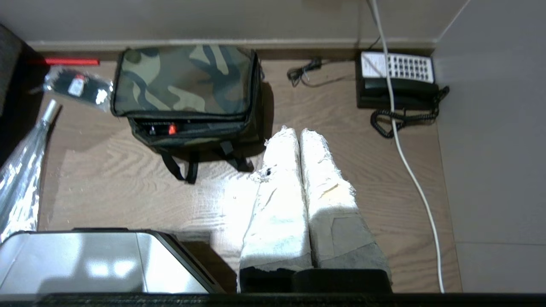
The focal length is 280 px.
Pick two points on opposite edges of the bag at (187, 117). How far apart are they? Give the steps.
Actual size: about 34.3 cm
Opposite edges: (184, 46), (190, 183)
Size in the image = sqrt((190 - 184)^2 + (183 - 46)^2) = 137 px
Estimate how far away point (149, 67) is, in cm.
63.3
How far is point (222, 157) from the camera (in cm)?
75.6
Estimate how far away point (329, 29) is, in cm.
72.9
